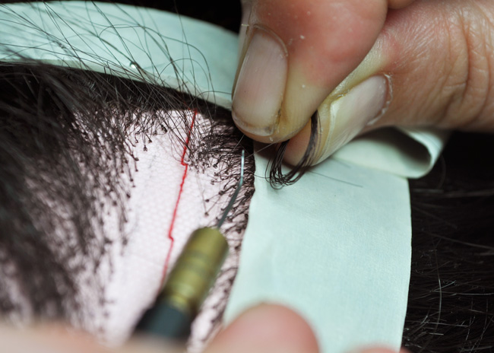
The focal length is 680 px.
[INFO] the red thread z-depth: 0.098 meters.
